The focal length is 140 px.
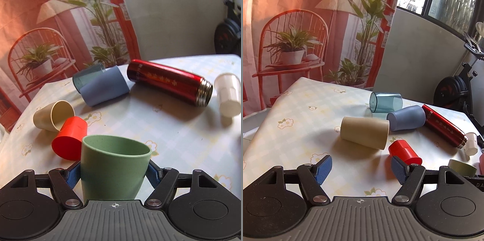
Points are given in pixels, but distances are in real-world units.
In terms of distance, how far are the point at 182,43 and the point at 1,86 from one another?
5.263 feet

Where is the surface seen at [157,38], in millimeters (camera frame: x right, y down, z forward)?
(371, -813, 1162)

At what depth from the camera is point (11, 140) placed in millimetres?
375

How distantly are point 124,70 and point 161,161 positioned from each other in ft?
1.099

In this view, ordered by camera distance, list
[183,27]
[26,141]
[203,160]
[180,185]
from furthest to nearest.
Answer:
[183,27] → [26,141] → [203,160] → [180,185]

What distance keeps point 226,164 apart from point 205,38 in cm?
144.8

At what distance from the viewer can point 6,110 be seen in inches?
29.70

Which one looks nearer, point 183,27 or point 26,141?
point 26,141

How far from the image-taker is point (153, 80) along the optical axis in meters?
0.289

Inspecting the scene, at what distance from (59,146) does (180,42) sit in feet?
4.719

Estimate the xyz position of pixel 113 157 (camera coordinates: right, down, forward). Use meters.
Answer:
(-0.005, 0.025, 0.090)

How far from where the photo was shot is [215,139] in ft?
0.648

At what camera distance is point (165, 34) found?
1.114 meters

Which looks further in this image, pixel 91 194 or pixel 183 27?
pixel 183 27

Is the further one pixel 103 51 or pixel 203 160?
pixel 103 51

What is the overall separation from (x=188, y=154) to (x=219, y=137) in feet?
0.233

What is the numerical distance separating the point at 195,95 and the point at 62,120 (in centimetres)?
30.6

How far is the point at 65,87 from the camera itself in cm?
48.7

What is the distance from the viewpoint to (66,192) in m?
0.062

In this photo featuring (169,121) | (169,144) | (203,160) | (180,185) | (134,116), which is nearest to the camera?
(180,185)

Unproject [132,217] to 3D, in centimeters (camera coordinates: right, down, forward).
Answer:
(0.5, 3.9, 4.6)

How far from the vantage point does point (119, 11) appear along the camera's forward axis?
772 millimetres

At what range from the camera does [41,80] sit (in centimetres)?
82.0
